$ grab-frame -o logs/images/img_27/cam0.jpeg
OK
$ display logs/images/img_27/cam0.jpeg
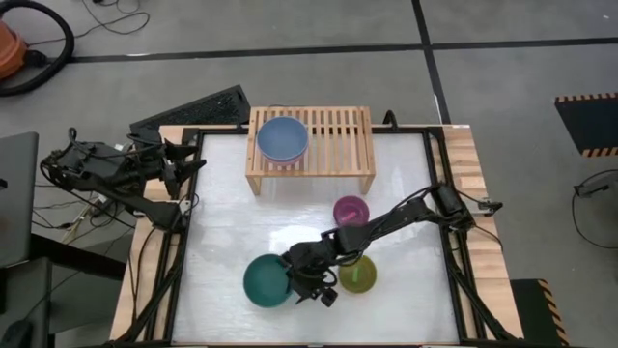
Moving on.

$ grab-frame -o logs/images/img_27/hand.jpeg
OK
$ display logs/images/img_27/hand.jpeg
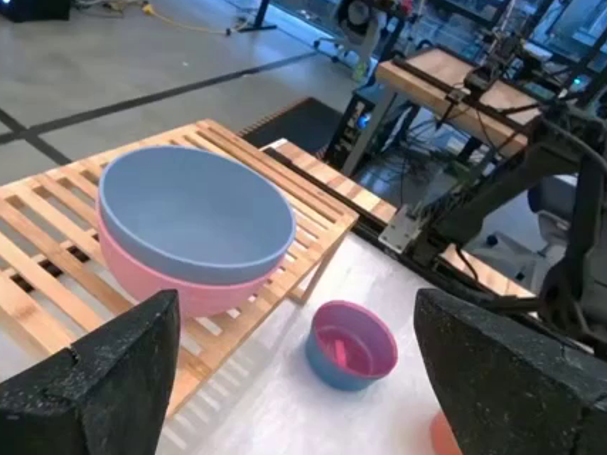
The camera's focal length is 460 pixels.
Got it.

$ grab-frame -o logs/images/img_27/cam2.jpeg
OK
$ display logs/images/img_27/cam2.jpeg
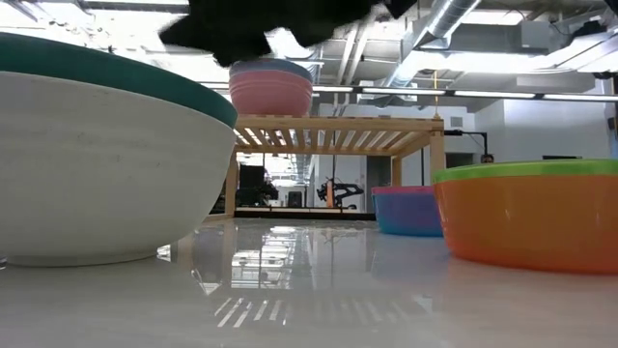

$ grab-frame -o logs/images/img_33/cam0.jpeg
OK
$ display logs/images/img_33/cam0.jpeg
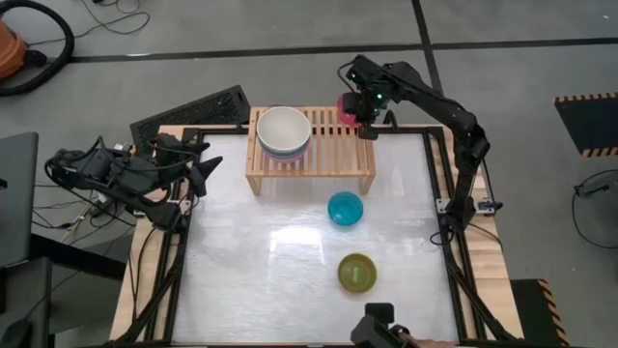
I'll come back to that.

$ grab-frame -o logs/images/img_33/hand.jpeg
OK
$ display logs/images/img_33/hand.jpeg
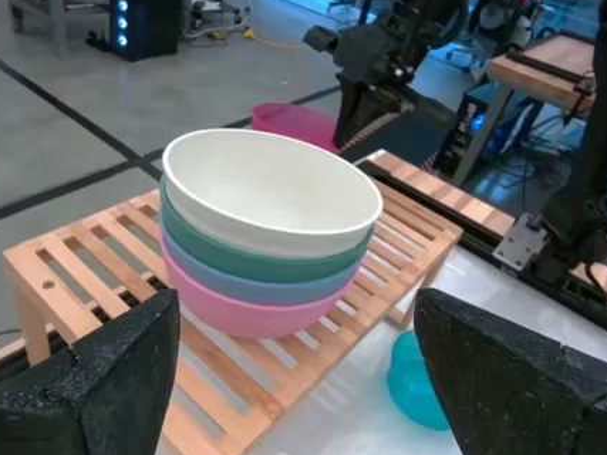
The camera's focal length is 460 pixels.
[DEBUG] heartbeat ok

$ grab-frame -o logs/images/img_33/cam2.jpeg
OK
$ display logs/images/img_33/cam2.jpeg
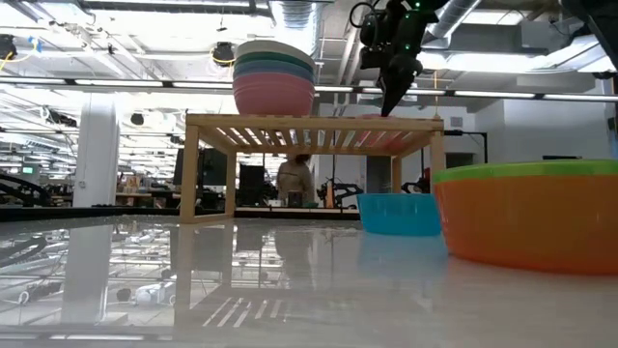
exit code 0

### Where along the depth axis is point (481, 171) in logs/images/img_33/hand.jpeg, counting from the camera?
8.9ft

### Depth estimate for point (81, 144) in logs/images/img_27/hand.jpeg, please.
7.4ft

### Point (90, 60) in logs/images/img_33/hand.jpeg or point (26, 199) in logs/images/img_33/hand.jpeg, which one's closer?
point (26, 199) in logs/images/img_33/hand.jpeg

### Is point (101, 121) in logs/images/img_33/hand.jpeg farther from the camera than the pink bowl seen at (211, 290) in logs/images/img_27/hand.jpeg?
yes

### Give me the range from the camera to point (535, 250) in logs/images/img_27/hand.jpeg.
10.0ft

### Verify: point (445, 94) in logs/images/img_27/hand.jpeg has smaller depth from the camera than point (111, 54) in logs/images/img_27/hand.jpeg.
yes

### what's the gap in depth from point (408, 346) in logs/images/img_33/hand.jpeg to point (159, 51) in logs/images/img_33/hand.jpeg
9.9ft

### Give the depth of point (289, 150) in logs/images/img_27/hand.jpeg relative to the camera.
3.5ft

